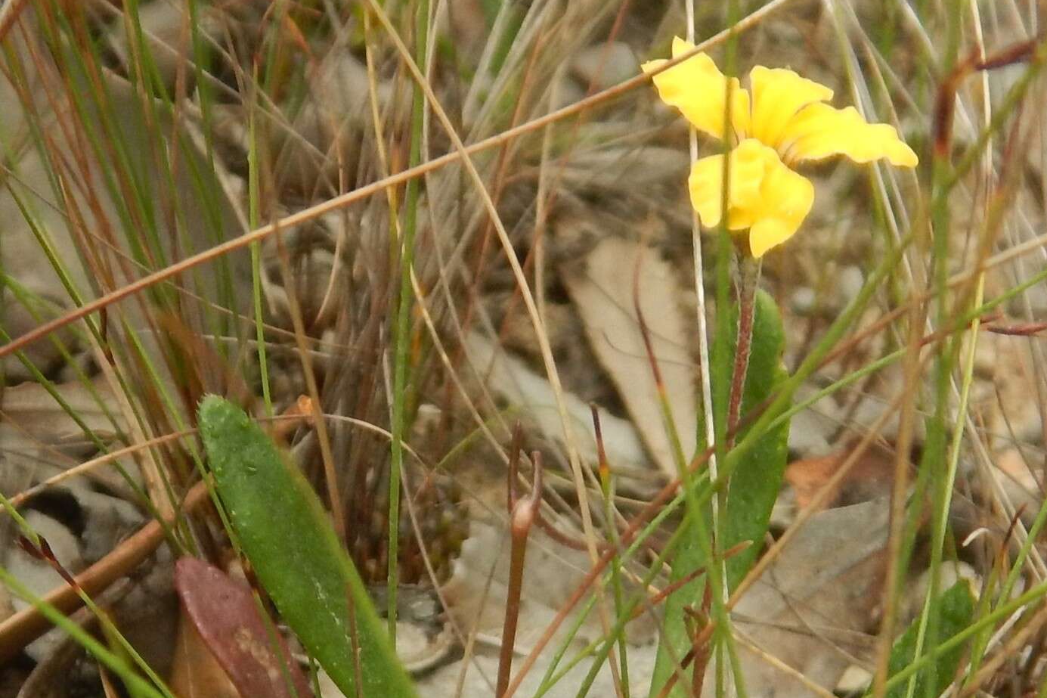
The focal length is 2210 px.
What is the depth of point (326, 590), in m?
0.17
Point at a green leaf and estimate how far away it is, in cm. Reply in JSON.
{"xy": [692, 587], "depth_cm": 18.0}
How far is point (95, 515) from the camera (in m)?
0.19
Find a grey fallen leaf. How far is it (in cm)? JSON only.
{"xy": [776, 697], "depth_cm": 19.8}
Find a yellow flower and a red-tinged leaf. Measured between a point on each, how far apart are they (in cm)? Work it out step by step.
Yellow flower: at (767, 141), depth ~ 15.8 cm
Red-tinged leaf: at (267, 685), depth ~ 17.0 cm
Difference across the image ~ 5.5 cm
Depth difference = 17.0 - 15.8 = 1.2 cm
Distance = sqrt(difference across the image**2 + depth difference**2) = sqrt(5.5**2 + 1.2**2) = 5.6 cm
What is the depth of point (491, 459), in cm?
21.1
